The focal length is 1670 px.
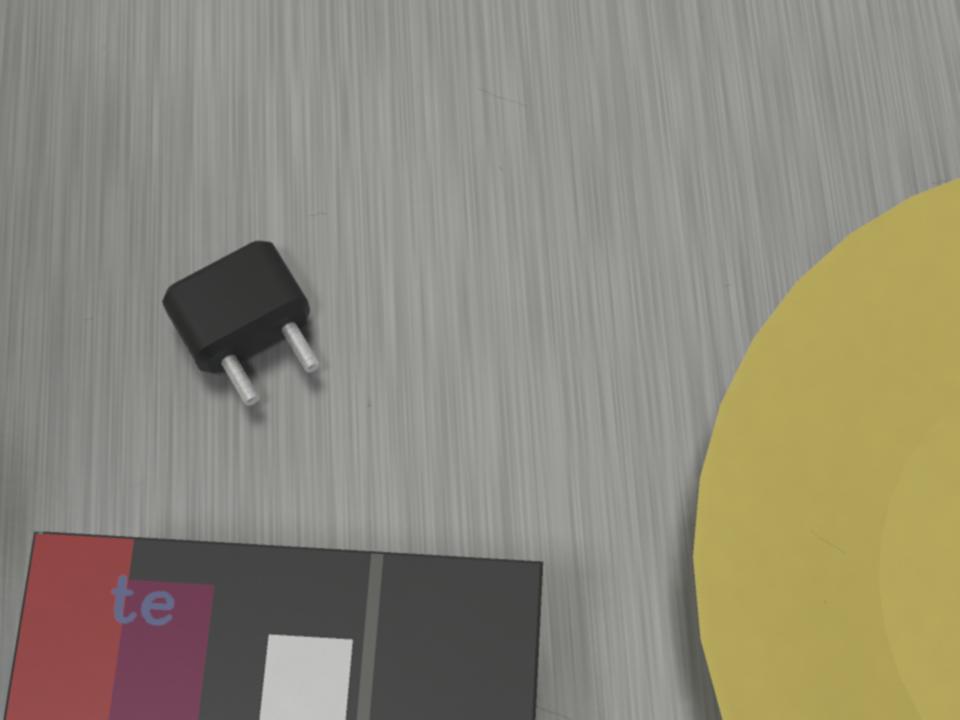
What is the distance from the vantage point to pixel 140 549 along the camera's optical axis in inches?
14.99

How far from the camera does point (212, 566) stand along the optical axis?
0.379 meters

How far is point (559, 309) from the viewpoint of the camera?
1.573 ft

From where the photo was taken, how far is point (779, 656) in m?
0.427

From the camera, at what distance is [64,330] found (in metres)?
0.477

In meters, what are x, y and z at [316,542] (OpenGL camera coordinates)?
(-0.044, -0.050, -0.455)

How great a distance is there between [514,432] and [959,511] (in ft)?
0.403

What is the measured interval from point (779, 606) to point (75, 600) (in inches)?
7.01

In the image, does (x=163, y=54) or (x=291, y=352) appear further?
(x=163, y=54)

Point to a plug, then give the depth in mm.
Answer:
[240,312], 460 mm

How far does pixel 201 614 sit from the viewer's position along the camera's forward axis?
0.375 m

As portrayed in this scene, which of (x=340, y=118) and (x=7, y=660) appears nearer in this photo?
(x=7, y=660)

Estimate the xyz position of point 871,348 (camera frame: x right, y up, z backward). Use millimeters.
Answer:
(108, 3, -461)

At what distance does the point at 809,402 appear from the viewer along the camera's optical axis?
45.3 cm

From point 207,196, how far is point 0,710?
0.515 feet

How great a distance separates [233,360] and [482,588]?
0.121 metres

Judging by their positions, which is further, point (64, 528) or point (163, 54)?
point (163, 54)

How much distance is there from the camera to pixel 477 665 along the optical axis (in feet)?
1.218
